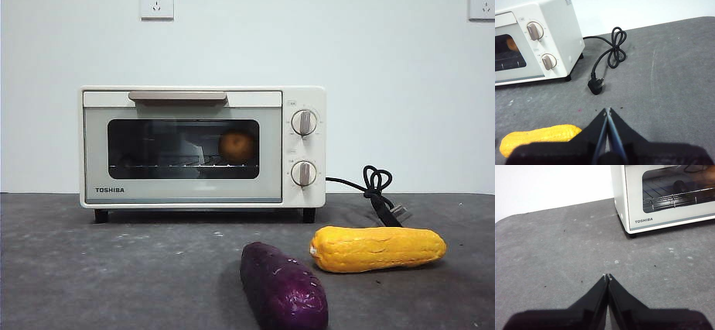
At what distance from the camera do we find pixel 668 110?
27.6 centimetres

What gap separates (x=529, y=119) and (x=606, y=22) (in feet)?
1.824

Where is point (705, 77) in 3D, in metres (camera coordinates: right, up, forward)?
(0.207, 0.010, 0.330)

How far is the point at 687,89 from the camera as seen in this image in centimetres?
30.9

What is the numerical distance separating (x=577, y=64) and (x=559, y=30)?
0.154 m

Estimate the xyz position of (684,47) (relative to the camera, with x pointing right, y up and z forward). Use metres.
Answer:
(0.226, 0.102, 0.464)

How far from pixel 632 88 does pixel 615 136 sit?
269 mm

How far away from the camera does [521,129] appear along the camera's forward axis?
0.310 m

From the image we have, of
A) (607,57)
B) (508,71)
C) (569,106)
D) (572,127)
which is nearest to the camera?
(572,127)

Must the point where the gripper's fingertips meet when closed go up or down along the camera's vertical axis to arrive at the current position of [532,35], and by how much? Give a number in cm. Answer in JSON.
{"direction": "up", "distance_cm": 12.5}

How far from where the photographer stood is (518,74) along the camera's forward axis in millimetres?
417

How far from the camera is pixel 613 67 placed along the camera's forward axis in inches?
17.62

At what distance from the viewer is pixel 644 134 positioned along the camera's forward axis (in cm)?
24.5

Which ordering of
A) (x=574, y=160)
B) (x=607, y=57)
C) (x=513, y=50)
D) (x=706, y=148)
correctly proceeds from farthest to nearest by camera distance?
1. (x=607, y=57)
2. (x=513, y=50)
3. (x=706, y=148)
4. (x=574, y=160)

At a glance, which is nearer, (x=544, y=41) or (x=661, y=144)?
(x=661, y=144)

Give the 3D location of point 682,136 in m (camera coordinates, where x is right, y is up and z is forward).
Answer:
(0.110, -0.081, 0.230)

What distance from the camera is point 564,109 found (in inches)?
13.24

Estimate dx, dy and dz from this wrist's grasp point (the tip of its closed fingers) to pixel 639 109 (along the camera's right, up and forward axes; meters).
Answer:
(0.059, -0.026, 0.159)

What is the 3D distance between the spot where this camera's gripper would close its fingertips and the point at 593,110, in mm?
186

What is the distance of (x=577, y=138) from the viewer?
8.1 centimetres

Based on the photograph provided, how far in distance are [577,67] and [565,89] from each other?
11.4cm

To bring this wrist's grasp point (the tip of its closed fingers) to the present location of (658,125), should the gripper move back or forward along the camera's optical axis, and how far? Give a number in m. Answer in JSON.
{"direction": "forward", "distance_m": 0.120}

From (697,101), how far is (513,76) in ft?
1.446

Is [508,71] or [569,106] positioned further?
[508,71]

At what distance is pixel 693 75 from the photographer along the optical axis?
1.130ft

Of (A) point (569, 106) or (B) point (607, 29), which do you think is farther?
(B) point (607, 29)

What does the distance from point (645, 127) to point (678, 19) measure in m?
0.608
